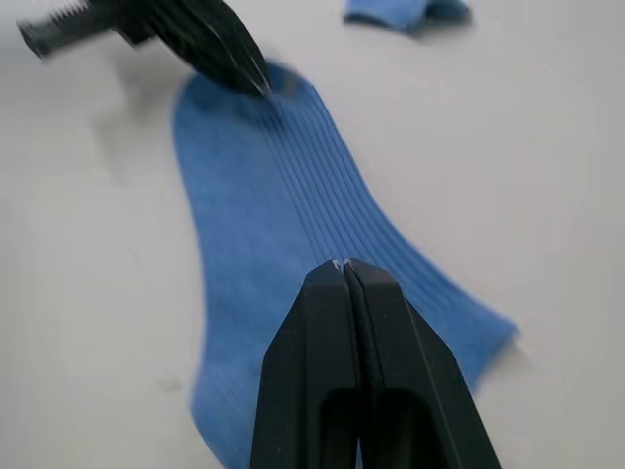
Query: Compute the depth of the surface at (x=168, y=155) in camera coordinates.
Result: 18.6 cm
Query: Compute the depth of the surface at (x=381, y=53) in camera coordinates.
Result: 25.0 cm
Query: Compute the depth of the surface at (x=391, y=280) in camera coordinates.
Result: 7.7 cm
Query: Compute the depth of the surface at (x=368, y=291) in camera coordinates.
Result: 7.3 cm
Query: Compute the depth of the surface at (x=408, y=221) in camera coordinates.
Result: 16.2 cm
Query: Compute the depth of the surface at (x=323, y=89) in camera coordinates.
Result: 22.2 cm
